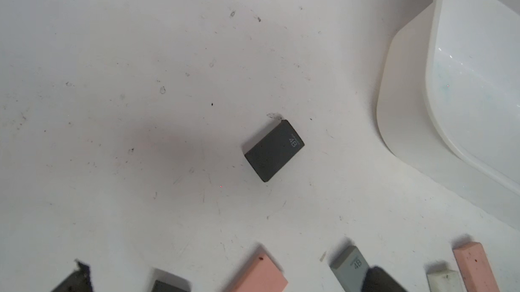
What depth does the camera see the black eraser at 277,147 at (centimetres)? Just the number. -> 22.0
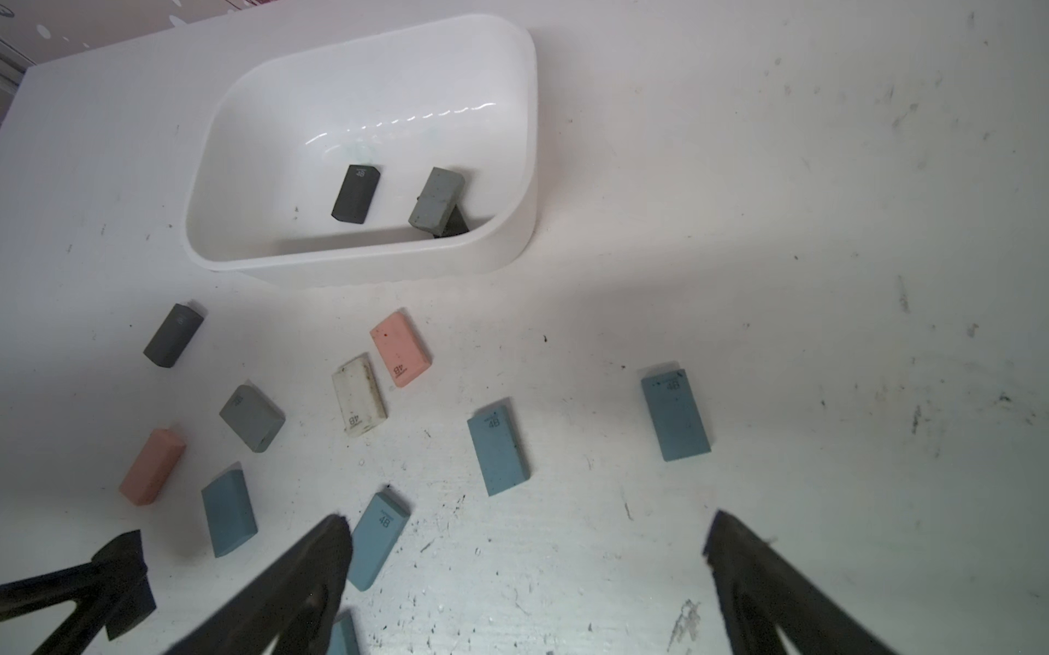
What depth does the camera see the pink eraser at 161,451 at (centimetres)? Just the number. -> 26.9
